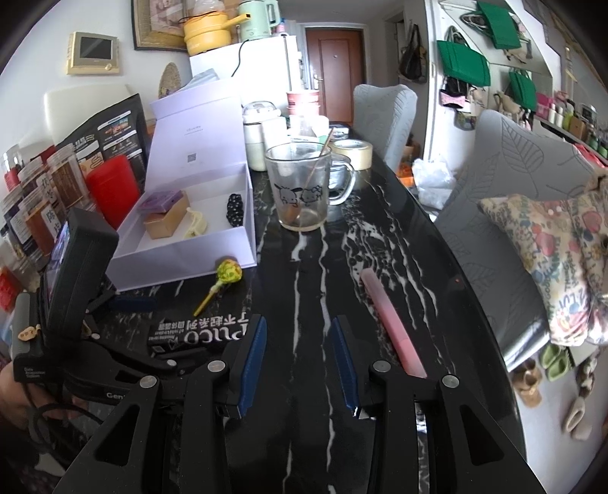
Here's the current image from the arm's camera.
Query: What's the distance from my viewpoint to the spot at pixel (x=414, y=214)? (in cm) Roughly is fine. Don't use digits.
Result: thirty-four centimetres
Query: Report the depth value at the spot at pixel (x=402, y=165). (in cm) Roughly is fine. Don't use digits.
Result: one hundred ninety-three centimetres
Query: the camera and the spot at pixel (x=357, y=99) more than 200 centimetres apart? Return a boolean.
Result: false
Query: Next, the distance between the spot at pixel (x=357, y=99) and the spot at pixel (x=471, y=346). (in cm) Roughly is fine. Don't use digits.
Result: ninety-three centimetres
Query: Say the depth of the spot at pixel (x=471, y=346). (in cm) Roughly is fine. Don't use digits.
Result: eighteen centimetres
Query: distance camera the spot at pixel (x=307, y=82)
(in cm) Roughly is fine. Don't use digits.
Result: two hundred seventy centimetres
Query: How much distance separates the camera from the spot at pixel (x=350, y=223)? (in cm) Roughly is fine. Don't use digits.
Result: thirty-four centimetres
